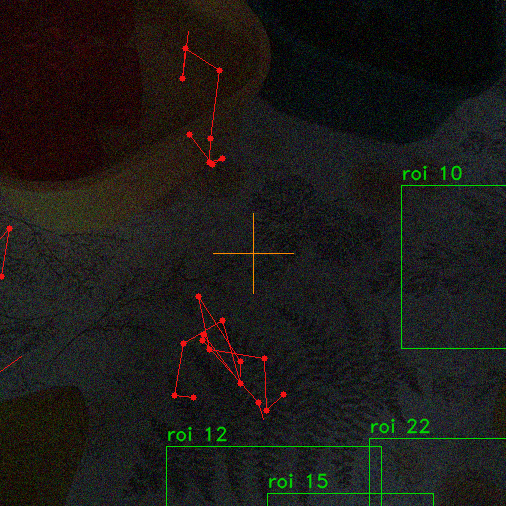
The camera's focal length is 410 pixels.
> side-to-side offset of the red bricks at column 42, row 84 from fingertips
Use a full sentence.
Seen from the wrist camera, the red bricks at column 42, row 84 is offset from the fingertips by 11.3 cm to the left.
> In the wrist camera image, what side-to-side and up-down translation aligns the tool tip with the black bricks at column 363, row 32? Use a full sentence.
Pointing the fingers straight at the black bricks at column 363, row 32 calls for a shift of 5.7 cm to the right and 8.8 cm up.
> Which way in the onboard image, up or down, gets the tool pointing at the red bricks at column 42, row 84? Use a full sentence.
For the fingers to point right at the red bricks at column 42, row 84, the wrist-cam view says move up.
